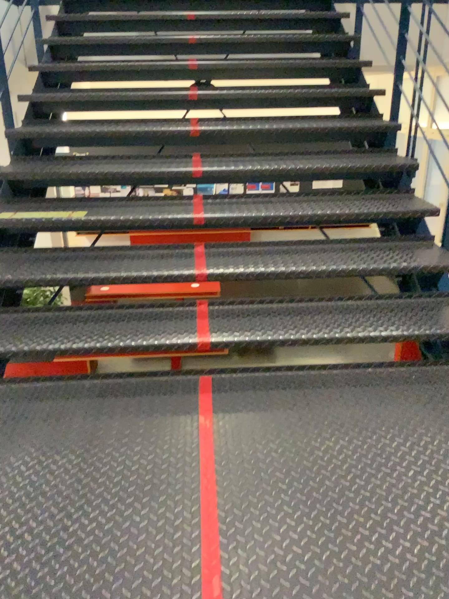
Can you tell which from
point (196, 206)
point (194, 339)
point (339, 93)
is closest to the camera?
point (194, 339)

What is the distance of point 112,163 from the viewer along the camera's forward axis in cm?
268

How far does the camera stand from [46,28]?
3457 mm

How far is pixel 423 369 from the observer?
1.97m

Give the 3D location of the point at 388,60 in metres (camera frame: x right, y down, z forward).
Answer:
(1.01, -1.42, 3.06)

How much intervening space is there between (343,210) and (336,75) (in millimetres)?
1244

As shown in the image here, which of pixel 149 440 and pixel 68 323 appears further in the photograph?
pixel 68 323

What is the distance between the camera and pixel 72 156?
2.76 metres

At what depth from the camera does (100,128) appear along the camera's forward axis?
9.60 ft

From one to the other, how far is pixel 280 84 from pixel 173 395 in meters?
2.18

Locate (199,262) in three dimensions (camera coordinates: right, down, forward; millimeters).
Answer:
(-110, -137, 2207)

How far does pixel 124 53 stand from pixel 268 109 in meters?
1.10

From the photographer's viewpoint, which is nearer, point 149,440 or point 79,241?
point 149,440

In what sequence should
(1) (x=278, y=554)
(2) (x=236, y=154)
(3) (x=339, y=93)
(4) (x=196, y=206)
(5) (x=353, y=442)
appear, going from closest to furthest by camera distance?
(1) (x=278, y=554), (5) (x=353, y=442), (4) (x=196, y=206), (2) (x=236, y=154), (3) (x=339, y=93)

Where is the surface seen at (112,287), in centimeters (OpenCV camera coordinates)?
(-47, -2, 209)

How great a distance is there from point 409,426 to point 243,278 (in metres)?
0.91

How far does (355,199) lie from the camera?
2.43 meters

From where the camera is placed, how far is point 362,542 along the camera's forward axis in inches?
48.1

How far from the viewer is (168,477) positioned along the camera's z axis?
1443 mm

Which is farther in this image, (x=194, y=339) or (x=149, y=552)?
(x=194, y=339)

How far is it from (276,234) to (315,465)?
3.89 ft

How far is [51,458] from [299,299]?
1188 mm

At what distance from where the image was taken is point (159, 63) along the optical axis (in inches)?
127
